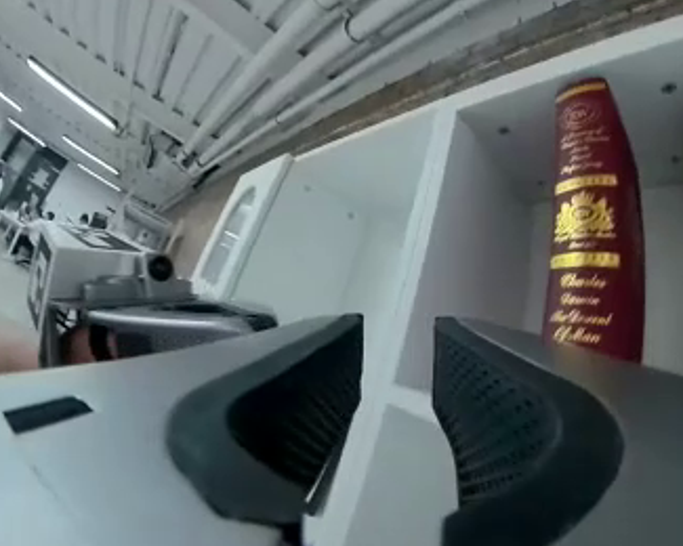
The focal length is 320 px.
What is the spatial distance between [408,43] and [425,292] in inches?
38.85

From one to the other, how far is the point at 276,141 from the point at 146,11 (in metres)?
1.293

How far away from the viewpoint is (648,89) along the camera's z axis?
0.571 ft

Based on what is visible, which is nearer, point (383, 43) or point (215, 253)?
point (215, 253)

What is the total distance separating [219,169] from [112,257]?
337.7 cm

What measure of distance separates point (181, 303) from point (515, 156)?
1.285 ft

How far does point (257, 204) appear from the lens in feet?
2.121

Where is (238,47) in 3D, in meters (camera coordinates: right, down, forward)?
(-0.613, -1.157, 1.412)

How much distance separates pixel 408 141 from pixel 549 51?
556 millimetres

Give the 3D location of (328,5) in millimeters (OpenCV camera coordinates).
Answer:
(-80, -862, 805)

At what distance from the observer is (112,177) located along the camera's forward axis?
15.141 ft

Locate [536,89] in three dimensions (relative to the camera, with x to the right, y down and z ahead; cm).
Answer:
(19.1, -17.2, 23.5)

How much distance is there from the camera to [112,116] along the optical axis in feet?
10.157

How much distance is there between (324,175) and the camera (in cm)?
63.9

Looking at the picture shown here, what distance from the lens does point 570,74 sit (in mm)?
202

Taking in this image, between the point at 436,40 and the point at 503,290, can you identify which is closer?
the point at 503,290

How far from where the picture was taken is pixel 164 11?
154.6 centimetres

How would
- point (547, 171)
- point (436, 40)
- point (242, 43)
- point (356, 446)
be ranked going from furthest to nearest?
point (242, 43)
point (436, 40)
point (547, 171)
point (356, 446)

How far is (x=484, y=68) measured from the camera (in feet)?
2.365

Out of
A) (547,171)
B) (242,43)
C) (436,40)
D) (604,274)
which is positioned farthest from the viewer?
(242,43)

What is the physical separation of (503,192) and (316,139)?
128.8 cm

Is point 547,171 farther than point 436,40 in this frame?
No

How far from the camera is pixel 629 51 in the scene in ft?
0.503
